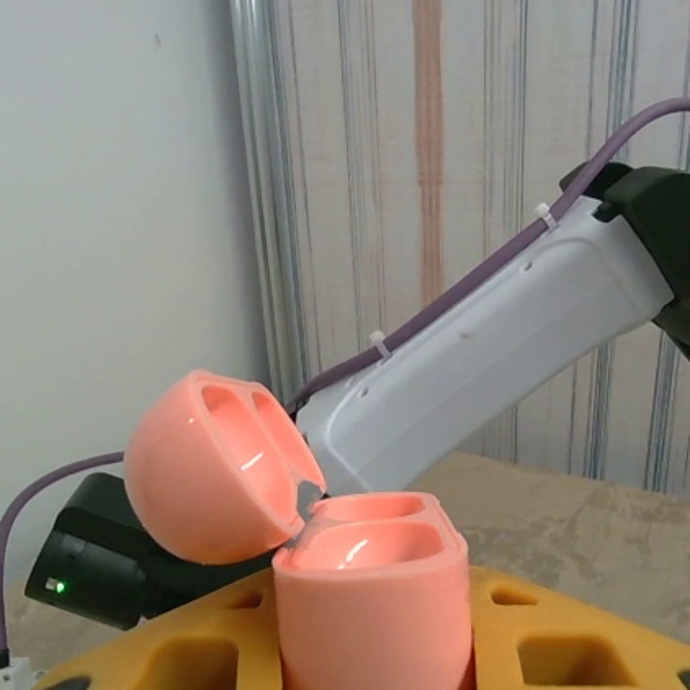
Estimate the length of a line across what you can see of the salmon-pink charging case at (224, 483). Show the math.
Physical size ≈ 2.0 cm
Edges: (163, 396), (270, 548)
Apparent size = √((270 − 163)² + (548 − 396)²) = 186 px
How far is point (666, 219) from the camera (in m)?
0.254
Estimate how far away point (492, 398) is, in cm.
29.8
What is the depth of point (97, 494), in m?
0.322
